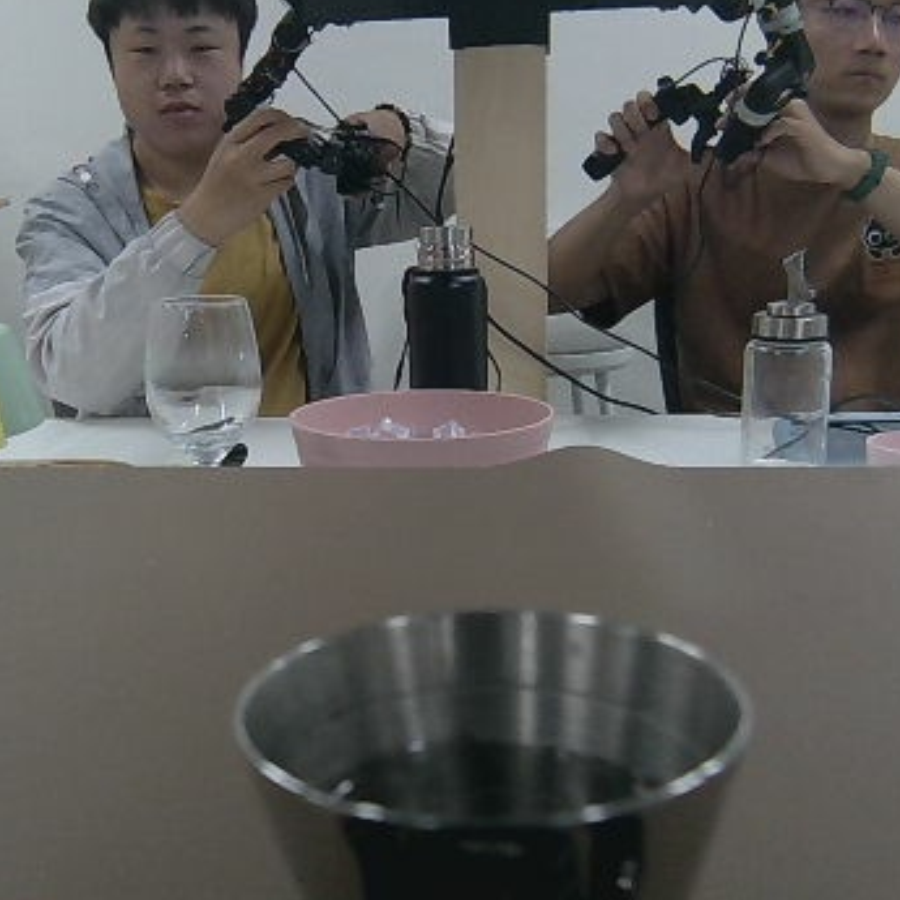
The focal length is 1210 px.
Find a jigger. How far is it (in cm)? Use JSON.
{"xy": [491, 783], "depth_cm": 13.2}
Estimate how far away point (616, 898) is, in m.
0.097
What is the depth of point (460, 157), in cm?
124.8
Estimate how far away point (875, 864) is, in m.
0.291
